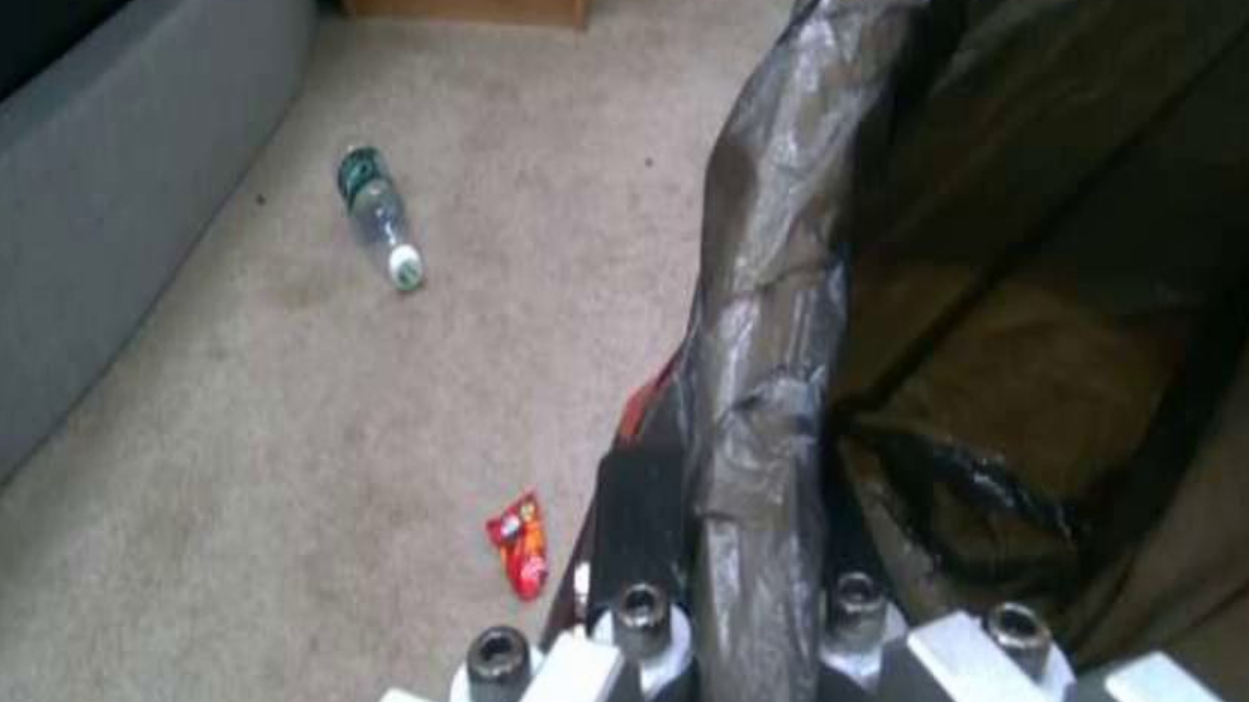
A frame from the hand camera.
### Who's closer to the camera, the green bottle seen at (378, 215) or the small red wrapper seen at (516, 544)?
the small red wrapper

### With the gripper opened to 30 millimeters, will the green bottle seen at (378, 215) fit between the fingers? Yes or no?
no

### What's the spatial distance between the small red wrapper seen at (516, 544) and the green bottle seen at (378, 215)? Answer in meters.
approx. 0.373 meters

